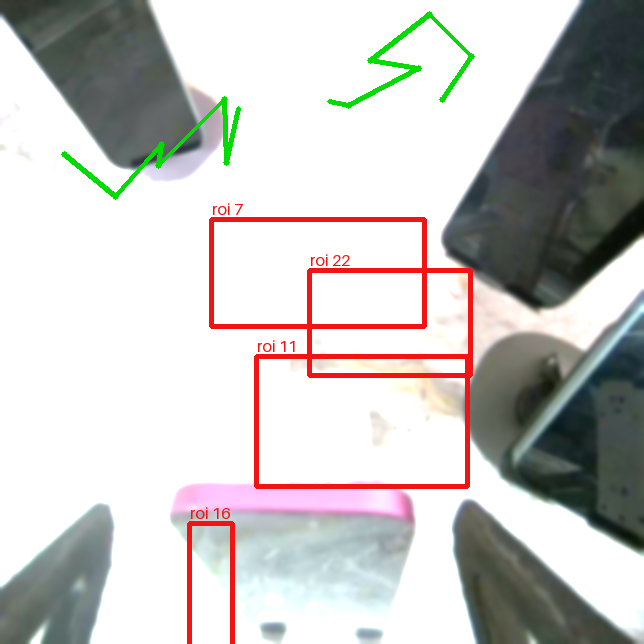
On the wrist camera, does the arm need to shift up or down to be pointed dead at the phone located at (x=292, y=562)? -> down
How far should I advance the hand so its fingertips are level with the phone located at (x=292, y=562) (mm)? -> 9
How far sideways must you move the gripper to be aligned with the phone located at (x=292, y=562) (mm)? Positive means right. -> +4
